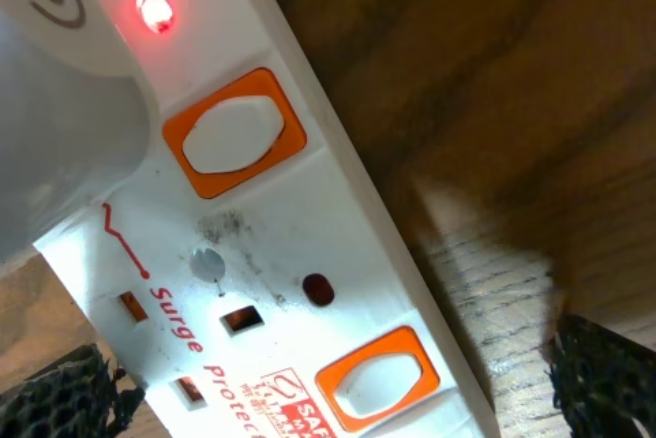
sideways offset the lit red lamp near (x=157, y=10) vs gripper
2.5 cm to the left
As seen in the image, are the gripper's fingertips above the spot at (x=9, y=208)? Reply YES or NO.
NO
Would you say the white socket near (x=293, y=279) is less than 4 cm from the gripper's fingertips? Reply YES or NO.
YES
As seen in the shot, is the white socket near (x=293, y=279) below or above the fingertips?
above
